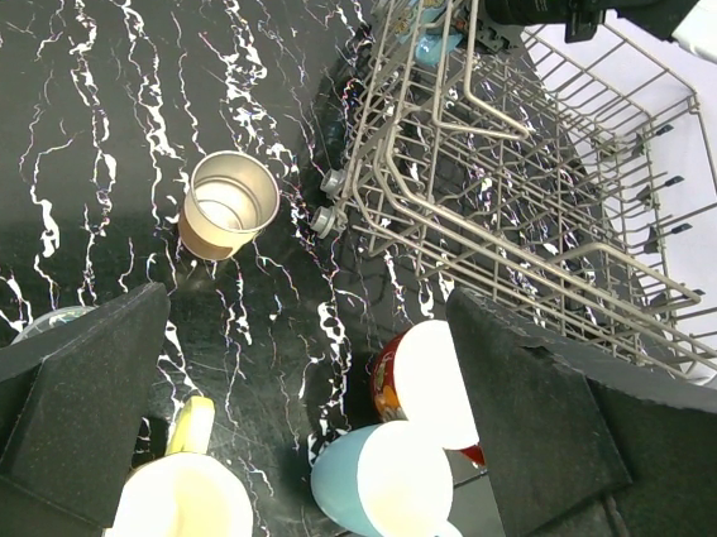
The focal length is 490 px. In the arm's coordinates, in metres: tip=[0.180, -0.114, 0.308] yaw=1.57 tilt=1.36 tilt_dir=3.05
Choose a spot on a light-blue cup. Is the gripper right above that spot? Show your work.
Light-blue cup: at (381, 479)
Where the gripper would land: (150, 417)
Gap right in the image ≈ 0.158 m
Gap up in the image ≈ -0.043 m
Image right, in the arm's axes = (cos(yaw), sin(yaw)) = (cos(1.57), sin(1.57)) = (0.001, 1.000)
Image up, in the arm's axes = (-sin(yaw), cos(yaw)) = (-1.000, 0.001)
Move = gap right × image right + gap up × image up = 0.158 × (0.001, 1.000) + (-0.043) × (-1.000, 0.001) = (0.043, 0.158) m
Target = tip + move = (0.180, -0.114) + (0.043, 0.158) = (0.223, 0.044) m
Length of the move = √(0.043² + 0.158²) = 0.164 m
Lined up (within 0.02 m)? 0.164 ≥ 0.02, so no
